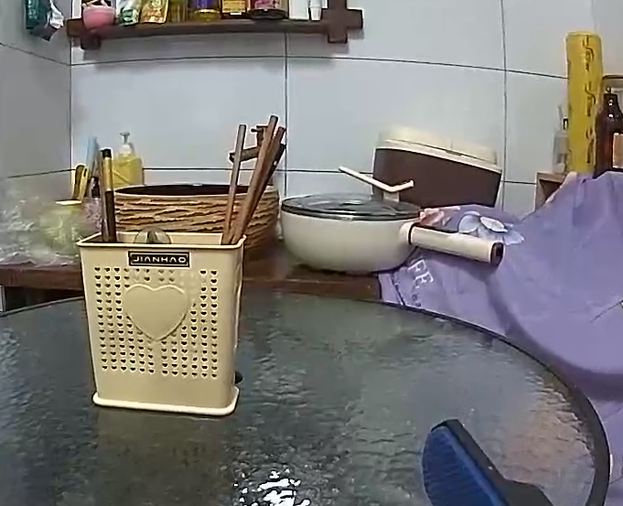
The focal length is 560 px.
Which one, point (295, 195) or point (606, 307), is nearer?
point (606, 307)

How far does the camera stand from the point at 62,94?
4.433 ft

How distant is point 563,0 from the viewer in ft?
4.517

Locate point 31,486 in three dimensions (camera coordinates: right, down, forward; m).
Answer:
(-0.193, 0.169, 0.340)

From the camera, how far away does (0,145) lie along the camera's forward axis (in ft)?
3.494

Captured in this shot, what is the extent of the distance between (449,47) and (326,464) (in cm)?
126.6

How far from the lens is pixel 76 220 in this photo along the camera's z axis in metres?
1.137

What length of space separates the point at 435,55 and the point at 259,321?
38.19 inches

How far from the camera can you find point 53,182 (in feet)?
4.387

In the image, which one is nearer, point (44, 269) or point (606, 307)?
point (606, 307)

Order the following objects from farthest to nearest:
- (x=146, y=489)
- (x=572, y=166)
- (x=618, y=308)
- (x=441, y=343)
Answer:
(x=572, y=166)
(x=618, y=308)
(x=441, y=343)
(x=146, y=489)

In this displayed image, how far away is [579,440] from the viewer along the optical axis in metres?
0.452

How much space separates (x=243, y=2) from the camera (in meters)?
1.295

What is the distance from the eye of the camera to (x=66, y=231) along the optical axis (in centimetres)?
110.1

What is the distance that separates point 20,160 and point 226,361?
3.093 ft

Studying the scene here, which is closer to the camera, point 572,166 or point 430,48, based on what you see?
point 572,166

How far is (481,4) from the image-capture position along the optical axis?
138.3 cm

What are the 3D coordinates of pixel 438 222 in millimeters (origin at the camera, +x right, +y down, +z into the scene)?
(253, -59, 1093)

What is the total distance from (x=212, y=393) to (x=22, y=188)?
0.857m

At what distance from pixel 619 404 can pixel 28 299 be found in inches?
42.94

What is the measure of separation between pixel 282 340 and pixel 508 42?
44.70 inches

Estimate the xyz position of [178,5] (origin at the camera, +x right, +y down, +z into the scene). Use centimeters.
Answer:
(-31.4, -63.1, 130.4)

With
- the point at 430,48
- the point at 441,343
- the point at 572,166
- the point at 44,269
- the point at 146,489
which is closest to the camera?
the point at 146,489
